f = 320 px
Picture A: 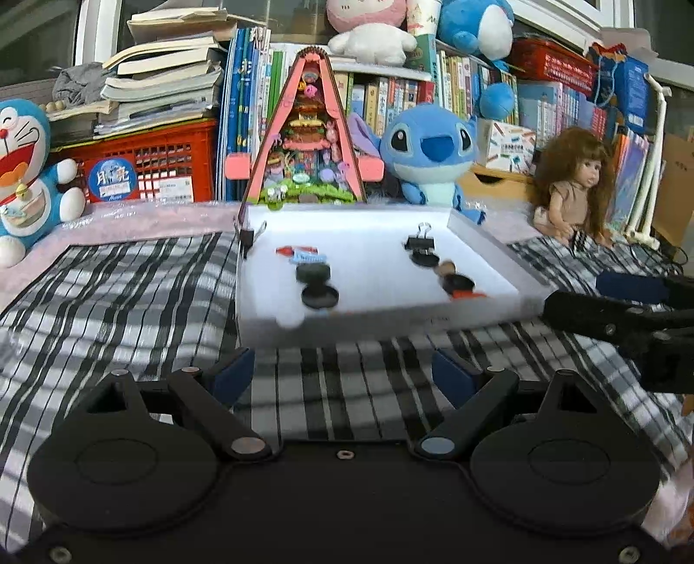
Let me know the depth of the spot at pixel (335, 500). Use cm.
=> Somewhere near 4.7 cm.
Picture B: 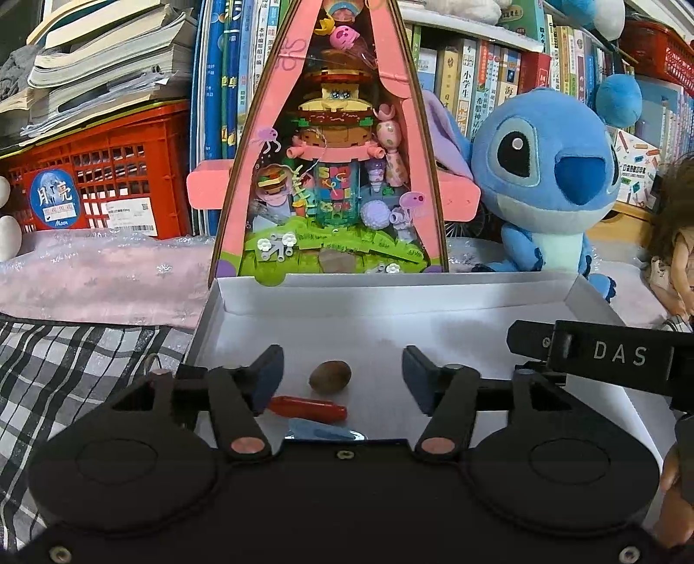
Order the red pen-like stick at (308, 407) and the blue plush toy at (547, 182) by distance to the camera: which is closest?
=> The red pen-like stick is nearer.
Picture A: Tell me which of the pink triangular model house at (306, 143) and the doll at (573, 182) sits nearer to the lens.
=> Closer: the pink triangular model house
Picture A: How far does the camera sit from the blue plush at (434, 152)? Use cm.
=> 41.4 cm from the camera.
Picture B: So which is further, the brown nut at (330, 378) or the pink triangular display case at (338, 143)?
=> Farther: the pink triangular display case
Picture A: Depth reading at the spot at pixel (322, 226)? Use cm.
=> Somewhere near 42.1 cm.
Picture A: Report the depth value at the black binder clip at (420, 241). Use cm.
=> Looks like 38.2 cm.
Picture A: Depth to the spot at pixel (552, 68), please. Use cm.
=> It's about 49.0 cm away.
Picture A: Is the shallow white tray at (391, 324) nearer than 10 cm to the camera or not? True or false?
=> False
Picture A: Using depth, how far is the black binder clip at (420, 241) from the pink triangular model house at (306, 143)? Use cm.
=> About 19.7 cm, straight-line.
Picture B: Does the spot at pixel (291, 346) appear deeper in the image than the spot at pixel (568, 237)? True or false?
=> False
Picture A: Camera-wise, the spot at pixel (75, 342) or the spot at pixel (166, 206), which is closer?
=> The spot at pixel (75, 342), by the look of it.
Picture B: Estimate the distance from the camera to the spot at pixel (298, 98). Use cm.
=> The depth is 17.7 cm.
